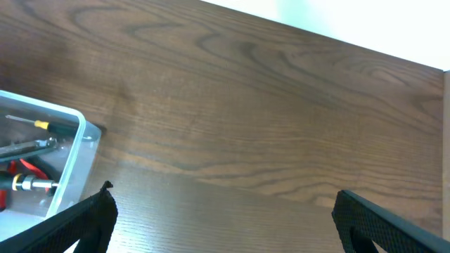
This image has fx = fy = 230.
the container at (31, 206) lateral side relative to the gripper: Left
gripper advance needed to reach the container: 0.20 m
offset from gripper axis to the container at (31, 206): Left: 0.31 m, then down: 0.20 m
